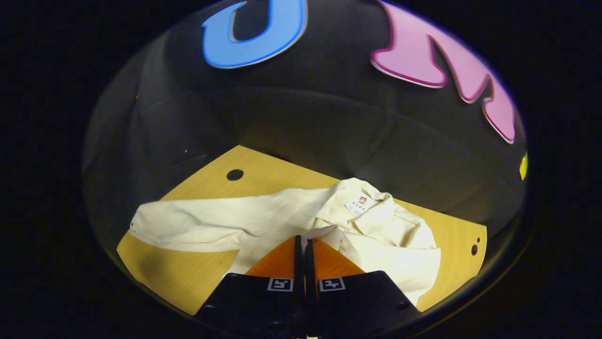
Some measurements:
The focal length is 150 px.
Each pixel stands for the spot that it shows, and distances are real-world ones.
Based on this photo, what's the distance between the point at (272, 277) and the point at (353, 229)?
27.3 centimeters

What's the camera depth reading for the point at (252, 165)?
46.6 centimeters

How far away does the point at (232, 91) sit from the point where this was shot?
30.9 centimeters

